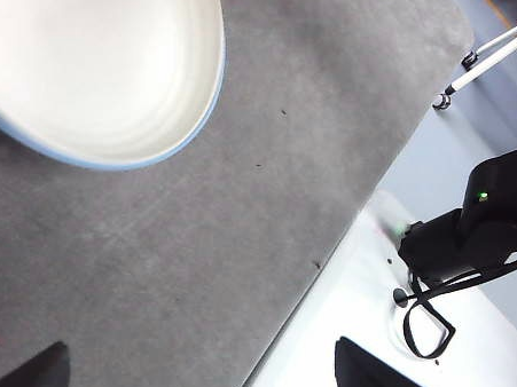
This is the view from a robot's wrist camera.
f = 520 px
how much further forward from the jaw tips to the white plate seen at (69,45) Roughly 10.8 inches ahead of the tips.
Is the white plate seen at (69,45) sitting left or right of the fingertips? That's left.
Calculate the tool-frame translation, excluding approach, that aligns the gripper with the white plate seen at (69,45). Move 3.7 inches to the left and 2.5 inches up.
